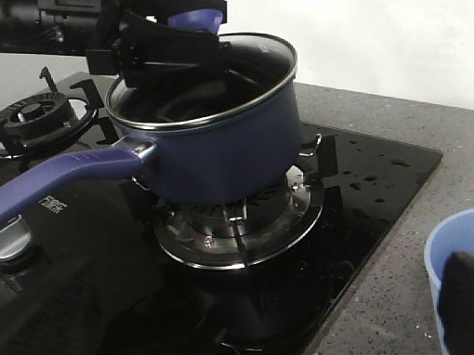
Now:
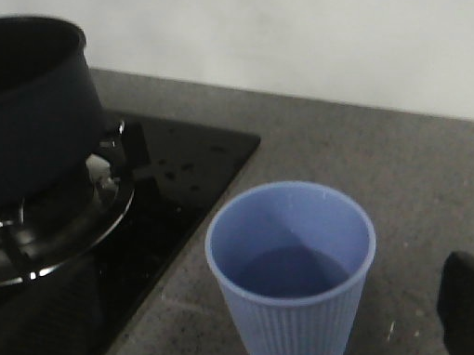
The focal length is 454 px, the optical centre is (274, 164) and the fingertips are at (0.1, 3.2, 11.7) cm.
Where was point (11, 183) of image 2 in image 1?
[241, 186]
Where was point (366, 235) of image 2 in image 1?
out of view
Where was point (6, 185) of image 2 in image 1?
[237, 187]
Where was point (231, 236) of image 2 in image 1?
[443, 252]
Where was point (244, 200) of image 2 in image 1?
[457, 219]
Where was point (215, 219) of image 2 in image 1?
[431, 235]
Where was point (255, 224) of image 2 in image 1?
[464, 243]
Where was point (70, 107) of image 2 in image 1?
[284, 123]
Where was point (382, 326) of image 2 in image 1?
out of view
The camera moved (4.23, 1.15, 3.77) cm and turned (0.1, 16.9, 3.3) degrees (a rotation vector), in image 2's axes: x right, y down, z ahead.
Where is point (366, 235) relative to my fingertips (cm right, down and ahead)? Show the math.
Match in image 1: out of view, so can't triangulate
Depth by eye ≈ 22.2 cm
Right of the camera = (x - centre x) × depth / focal length = (366 - 274) × 22.2 / 454 = 4.5 cm
Down from the camera = (y - centre y) × depth / focal length = (235 - 164) × 22.2 / 454 = 3.5 cm
From the fingertips = (right, down, depth) - fingertips = (4.5, 3.5, 22.2) - (0.1, 3.2, 11.7) = (4.4, 0.3, 10.5) cm
Between the fingers? no
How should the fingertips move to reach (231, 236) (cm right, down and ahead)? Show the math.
Match in image 1: (443, 252)
Lens distortion: small
With the camera's turn undone = (443, 252) rotated by (-0.1, -16.9, -3.3) degrees = (306, 242)
Disparity in x = 306 - 231 = 75 px
Pixels from centre = 306 - 274 = 32 px
Depth = (focal length × move right - pixels from centre × move ahead) / disparity = (454 × 4.23 - 32 × 3.77) / 75 = (1920.42 - 120.64) / 75 = 1799.78 / 75 = 24.0 cm
Right of the camera = (x - centre x) × depth / focal length = (231 - 274) × 24.0 / 454 = -2.3 cm
Down from the camera = (y - centre y) × depth / focal length = (236 - 164) × 24.0 / 454 = 3.8 cm
From the fingertips = (right, down, depth) - fingertips = (-2.3, 3.8, 24.0) - (0.1, 3.2, 11.7) = (-2.4, 0.6, 12.3) cm
Between the fingers? no
